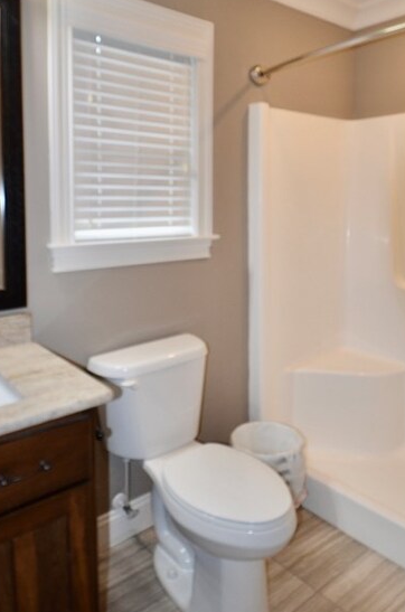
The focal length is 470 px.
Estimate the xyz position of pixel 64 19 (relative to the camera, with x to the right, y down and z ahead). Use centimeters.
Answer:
(-48, -99, 149)

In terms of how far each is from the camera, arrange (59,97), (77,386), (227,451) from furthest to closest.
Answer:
1. (227,451)
2. (59,97)
3. (77,386)

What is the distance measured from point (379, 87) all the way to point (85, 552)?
2578 mm

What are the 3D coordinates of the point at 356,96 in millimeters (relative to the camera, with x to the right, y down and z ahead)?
(914, -1249, 2631)

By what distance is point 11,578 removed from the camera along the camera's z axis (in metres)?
1.21

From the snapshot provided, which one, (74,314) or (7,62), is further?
(74,314)

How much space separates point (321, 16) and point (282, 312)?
1581mm

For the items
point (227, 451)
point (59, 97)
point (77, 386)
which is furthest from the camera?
point (227, 451)

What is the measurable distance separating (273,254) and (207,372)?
649 millimetres

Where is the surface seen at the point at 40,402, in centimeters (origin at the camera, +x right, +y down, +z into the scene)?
(-39, 22, 119)

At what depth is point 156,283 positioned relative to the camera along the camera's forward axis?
1949 millimetres

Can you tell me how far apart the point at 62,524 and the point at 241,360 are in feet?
4.06

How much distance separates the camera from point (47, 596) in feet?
4.21

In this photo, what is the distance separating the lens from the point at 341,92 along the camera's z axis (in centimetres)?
256

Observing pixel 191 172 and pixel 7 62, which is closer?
pixel 7 62

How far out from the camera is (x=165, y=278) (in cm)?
197

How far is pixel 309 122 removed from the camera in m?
2.35

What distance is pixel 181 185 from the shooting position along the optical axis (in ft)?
6.42

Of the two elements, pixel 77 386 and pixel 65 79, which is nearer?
pixel 77 386

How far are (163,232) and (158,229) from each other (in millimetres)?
28

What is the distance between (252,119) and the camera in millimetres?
2077

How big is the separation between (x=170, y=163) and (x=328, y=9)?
133 cm

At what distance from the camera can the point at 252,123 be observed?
6.83 feet
